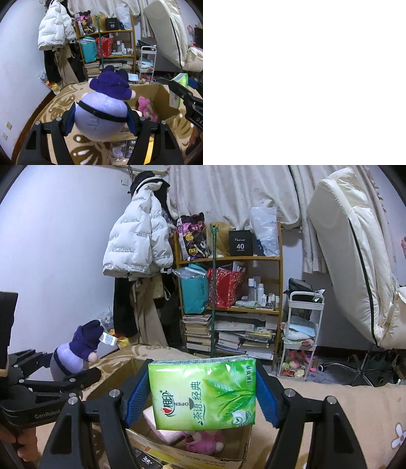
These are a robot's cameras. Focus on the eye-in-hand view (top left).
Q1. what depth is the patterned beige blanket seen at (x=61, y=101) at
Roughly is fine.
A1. 393 mm.

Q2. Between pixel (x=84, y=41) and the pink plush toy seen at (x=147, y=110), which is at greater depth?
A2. Pixel (x=84, y=41).

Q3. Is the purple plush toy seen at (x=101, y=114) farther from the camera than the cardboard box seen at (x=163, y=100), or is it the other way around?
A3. The cardboard box.

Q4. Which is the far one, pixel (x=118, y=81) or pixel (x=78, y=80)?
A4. Pixel (x=78, y=80).

